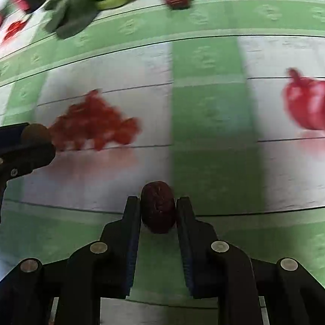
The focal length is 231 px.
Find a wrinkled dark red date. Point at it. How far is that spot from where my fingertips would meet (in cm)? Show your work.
Where the fingertips would meet: at (157, 207), depth ≈ 12.9 cm
Wrinkled dark red date: at (159, 211), depth ≈ 11.6 cm
Forward = object depth - fingertip depth = 11.6 - 12.9 = -1.3 cm
Right of the fingertips ≈ 0.1 cm
Down from the fingertips ≈ -0.2 cm
Straight-line distance = √(forward² + right² + down²) = √((-1.3)² + 0.1² + (-0.2)²) = 1.3 cm
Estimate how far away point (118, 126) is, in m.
0.170
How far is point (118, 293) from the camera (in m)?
0.065
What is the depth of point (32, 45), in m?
0.254
